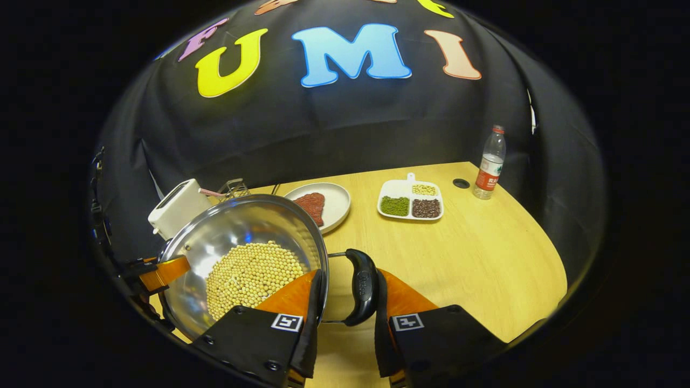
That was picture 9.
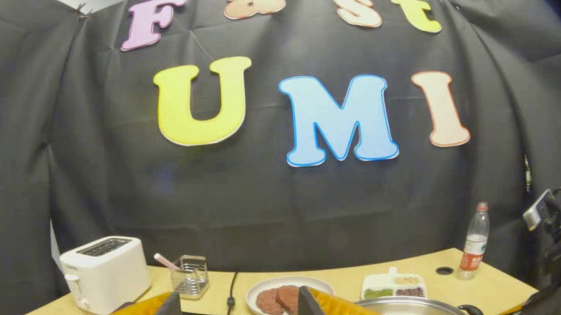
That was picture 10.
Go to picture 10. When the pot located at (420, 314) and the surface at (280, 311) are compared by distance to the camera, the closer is the pot located at (420, 314).
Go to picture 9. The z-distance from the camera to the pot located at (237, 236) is 25.4 cm.
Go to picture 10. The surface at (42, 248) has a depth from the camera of 54.9 cm.
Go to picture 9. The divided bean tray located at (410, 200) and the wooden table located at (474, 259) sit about 22.6 cm from each other.
